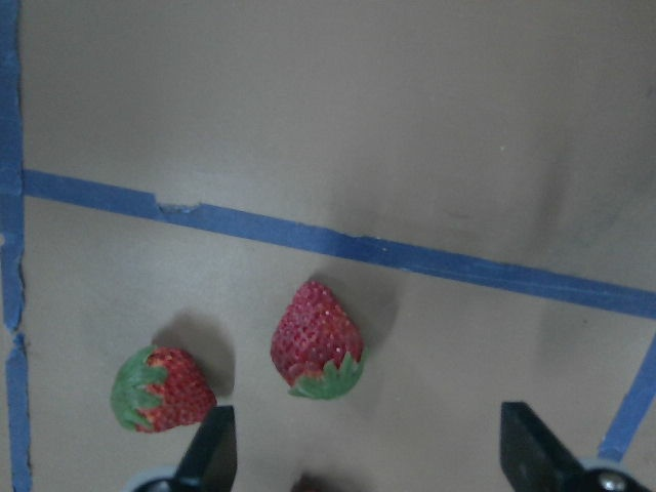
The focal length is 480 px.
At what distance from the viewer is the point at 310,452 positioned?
198 millimetres

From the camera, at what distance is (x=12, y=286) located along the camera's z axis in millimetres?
185

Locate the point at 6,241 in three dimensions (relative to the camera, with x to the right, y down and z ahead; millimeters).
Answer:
(-122, -2, 179)

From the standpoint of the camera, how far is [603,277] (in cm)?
16.4

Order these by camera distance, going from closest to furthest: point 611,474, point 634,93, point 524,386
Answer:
1. point 611,474
2. point 634,93
3. point 524,386

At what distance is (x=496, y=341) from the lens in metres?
0.175

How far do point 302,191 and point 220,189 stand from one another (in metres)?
0.029

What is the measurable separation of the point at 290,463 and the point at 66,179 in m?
0.143

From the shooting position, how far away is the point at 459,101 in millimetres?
151

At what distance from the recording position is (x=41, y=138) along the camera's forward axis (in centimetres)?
16.6

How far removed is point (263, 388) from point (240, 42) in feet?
0.420

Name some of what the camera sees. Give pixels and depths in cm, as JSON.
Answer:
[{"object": "strawberry", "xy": [317, 338], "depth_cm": 15.2}]

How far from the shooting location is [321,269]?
172mm

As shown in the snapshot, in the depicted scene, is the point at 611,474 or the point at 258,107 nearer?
the point at 611,474

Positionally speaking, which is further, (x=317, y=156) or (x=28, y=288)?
(x=28, y=288)

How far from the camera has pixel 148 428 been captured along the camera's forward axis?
16.5cm

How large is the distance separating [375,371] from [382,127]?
0.300ft

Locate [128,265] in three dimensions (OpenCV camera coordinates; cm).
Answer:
(-7.5, 0.7, 17.8)
